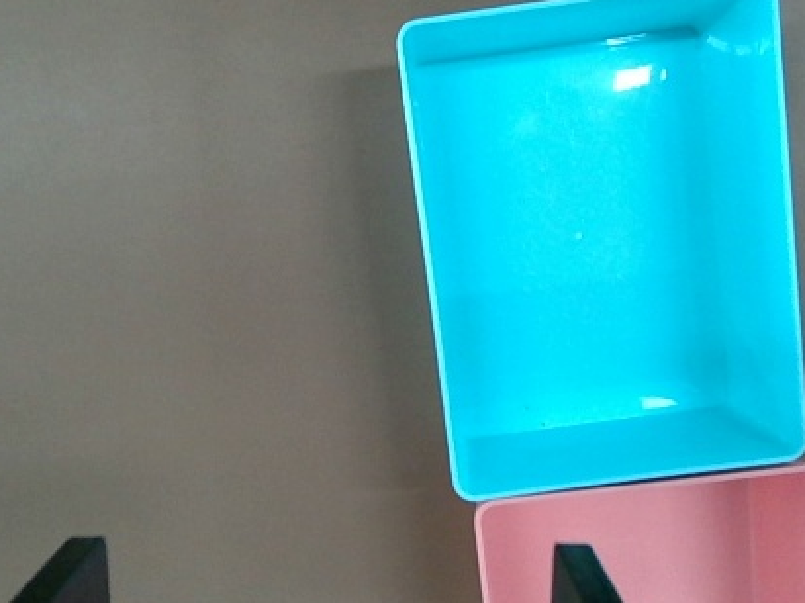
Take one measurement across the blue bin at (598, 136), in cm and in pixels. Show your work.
True span ≈ 25.4 cm
Edge pixels: (426, 260), (789, 215)
Span in pixels = sqrt((789 - 426)^2 + (260 - 215)^2) = 366 px
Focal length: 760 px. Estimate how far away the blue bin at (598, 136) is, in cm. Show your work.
Depth = focal length * true span / span in pixels = 760 * 25.4 / 366 = 52.7 cm
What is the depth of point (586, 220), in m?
0.587
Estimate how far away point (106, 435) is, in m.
0.615
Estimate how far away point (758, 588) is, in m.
0.611
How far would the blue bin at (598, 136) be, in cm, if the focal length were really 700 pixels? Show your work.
Depth = focal length * true span / span in pixels = 700 * 25.4 / 366 = 48.6 cm
